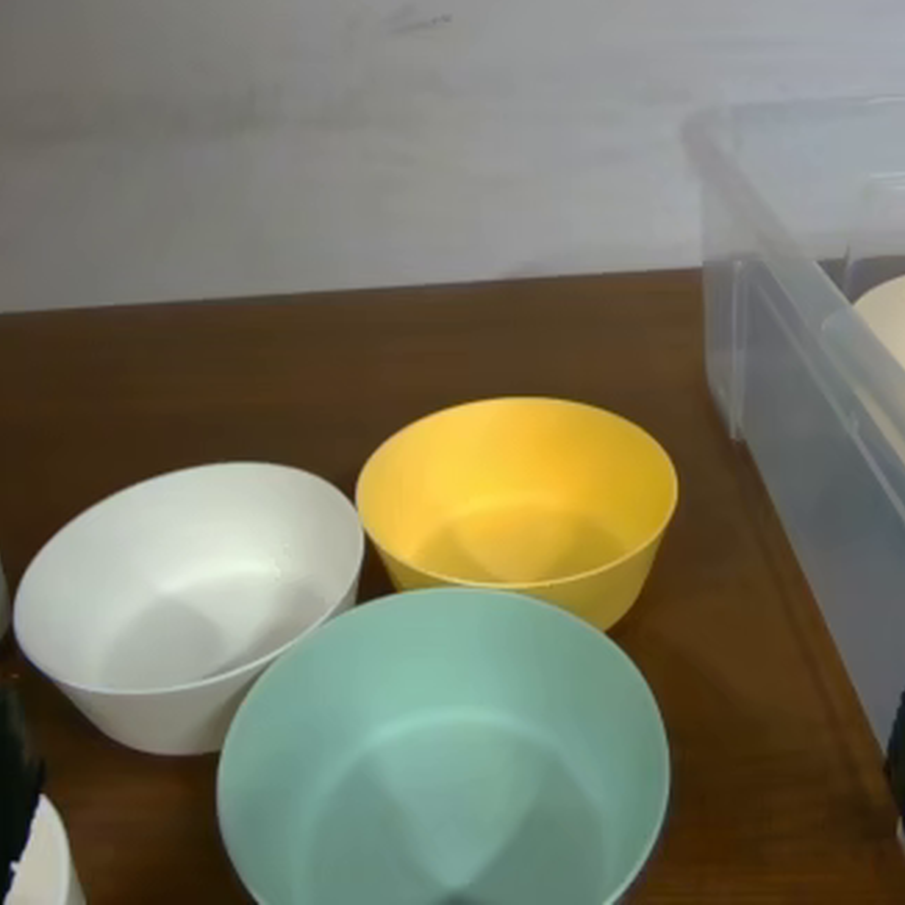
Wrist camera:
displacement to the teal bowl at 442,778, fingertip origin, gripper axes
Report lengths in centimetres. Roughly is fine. 1 cm to the left / 15 cm down / 13 cm forward.
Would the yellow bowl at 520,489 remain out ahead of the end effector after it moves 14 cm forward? Yep.
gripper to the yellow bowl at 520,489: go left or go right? Right.
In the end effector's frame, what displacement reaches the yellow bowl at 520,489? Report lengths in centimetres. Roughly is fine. 2 cm to the right / 14 cm down / 27 cm forward.
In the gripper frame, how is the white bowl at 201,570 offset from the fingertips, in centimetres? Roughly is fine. 11 cm to the left / 15 cm down / 23 cm forward.
